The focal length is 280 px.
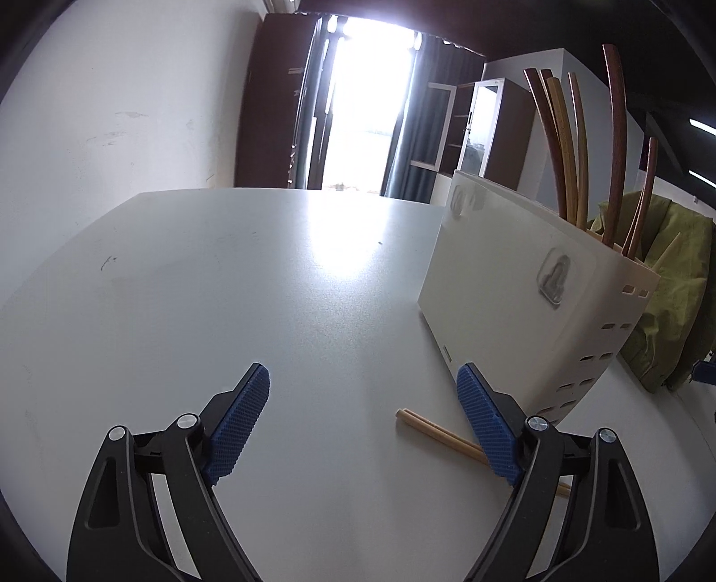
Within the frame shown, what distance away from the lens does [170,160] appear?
2.696 ft

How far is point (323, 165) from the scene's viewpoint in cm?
289.3

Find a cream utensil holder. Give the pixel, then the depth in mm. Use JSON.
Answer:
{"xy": [528, 286], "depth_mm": 144}

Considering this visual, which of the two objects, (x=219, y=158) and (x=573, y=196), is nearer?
(x=573, y=196)

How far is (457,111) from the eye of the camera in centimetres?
224.6

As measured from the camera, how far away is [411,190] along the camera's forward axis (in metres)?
2.988

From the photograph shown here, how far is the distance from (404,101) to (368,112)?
0.427 m

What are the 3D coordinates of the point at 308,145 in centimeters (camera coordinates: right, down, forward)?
(-57.8, -162.9, 263.4)

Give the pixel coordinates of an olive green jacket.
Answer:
(671, 286)

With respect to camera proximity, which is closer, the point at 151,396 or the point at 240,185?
the point at 151,396

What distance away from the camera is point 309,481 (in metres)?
0.144

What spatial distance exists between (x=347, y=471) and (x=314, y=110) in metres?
3.188

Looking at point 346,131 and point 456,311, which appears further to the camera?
point 346,131

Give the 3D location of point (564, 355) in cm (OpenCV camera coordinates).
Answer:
(10.5, 3.1, 11.3)

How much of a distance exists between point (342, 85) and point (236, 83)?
159.4cm

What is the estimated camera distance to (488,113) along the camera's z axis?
1.790 meters

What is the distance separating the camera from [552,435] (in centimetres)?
6.2

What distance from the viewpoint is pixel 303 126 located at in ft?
8.044

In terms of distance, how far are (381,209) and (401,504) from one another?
2.103 ft
